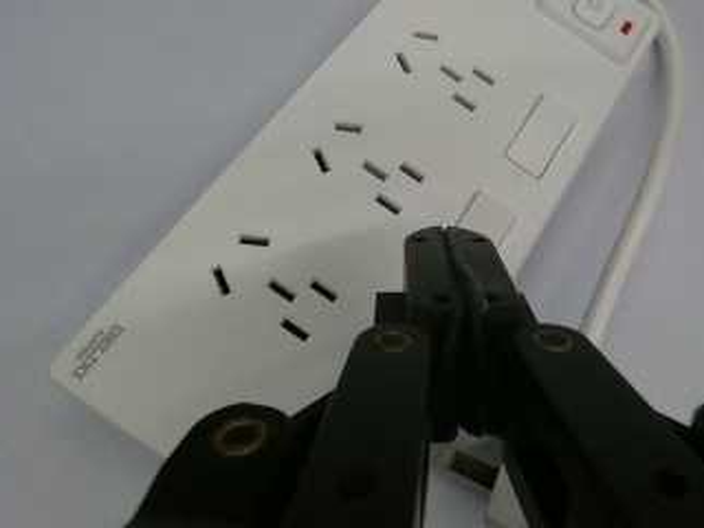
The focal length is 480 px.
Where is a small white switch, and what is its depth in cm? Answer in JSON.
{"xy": [553, 117], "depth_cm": 15.6}
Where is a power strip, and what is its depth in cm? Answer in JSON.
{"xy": [436, 130], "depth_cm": 14.8}
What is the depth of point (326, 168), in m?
0.139
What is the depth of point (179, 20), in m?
0.169
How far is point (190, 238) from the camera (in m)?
0.127
